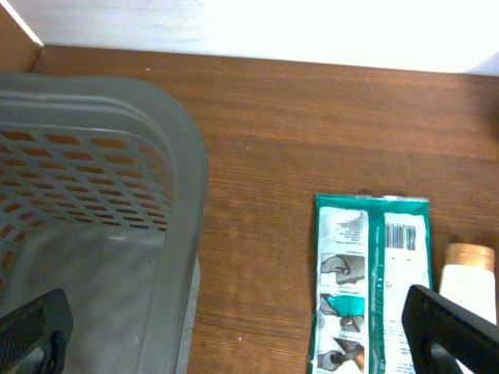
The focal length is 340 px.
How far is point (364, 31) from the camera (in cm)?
48.8
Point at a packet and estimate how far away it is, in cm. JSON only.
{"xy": [373, 229], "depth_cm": 42.4}
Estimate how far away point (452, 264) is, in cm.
39.1
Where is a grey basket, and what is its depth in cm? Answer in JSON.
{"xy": [56, 172], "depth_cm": 29.6}
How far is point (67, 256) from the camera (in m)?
0.423
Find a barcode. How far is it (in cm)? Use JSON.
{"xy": [400, 233], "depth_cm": 41.8}
